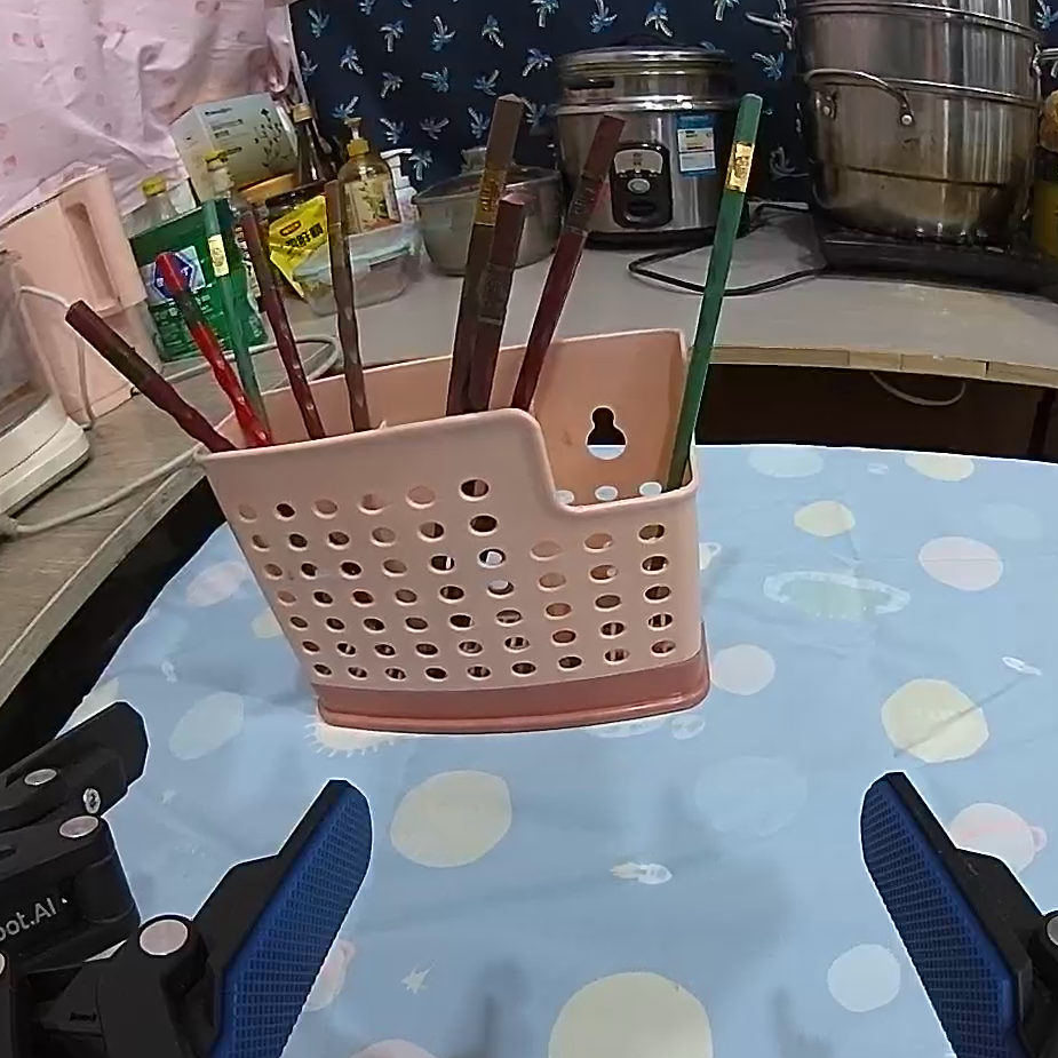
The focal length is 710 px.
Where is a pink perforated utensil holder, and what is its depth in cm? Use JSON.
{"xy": [495, 570], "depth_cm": 25.3}
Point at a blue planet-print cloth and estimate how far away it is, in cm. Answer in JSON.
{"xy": [615, 1055], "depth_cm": 19.3}
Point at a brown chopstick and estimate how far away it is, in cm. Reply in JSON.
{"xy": [508, 110], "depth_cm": 15.4}
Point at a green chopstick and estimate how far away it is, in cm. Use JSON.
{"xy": [749, 104], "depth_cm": 20.4}
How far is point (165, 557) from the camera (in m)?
0.451
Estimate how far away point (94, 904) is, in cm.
8.2
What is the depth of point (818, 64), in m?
0.562
